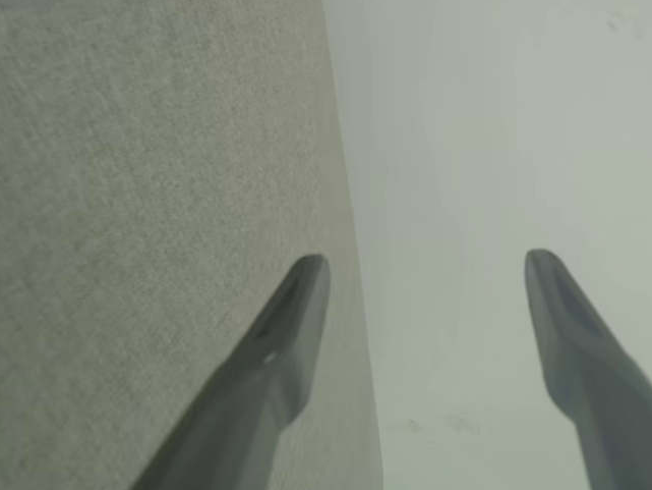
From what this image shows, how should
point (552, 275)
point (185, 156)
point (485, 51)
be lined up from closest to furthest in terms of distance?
point (552, 275) < point (185, 156) < point (485, 51)

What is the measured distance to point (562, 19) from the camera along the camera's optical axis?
46.4 centimetres

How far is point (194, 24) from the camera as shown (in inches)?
7.45

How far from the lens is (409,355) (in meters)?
0.814

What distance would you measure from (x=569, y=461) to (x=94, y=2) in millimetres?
992

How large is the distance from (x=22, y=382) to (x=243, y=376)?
0.291 ft

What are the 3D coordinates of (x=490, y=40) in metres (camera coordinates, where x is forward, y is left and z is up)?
(0.500, -0.171, 0.218)

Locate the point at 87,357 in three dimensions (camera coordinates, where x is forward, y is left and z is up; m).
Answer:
(0.159, 0.066, -0.032)

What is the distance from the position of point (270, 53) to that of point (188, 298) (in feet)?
0.391

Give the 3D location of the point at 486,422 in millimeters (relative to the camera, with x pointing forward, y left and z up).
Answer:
(858, -283, -319)

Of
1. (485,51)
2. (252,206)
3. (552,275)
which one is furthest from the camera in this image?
(485,51)

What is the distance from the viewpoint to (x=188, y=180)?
0.631 feet

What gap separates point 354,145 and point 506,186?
195mm

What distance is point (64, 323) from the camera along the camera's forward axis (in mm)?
152

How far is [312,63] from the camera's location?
29.2 centimetres

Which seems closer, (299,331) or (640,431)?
(640,431)

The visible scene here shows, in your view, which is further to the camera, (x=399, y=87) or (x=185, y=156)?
(x=399, y=87)

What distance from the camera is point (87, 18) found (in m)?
0.149

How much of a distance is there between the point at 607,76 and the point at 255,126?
42.8cm

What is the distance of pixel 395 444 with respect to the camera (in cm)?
95.7

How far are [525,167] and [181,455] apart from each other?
0.571 metres

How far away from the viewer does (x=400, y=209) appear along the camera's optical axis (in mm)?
657
